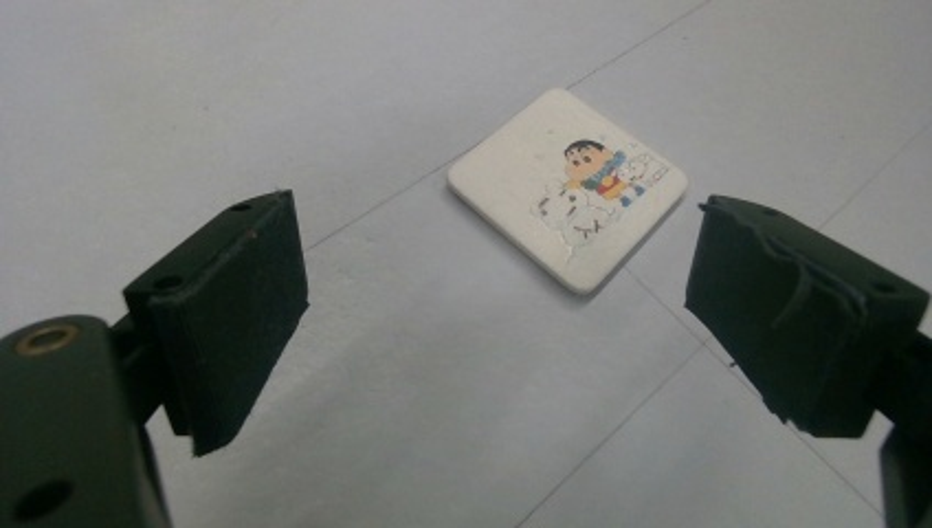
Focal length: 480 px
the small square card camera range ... 149 mm.
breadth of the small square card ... 56 mm.
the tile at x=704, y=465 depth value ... 118 mm.
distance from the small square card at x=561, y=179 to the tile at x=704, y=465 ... 88 mm.
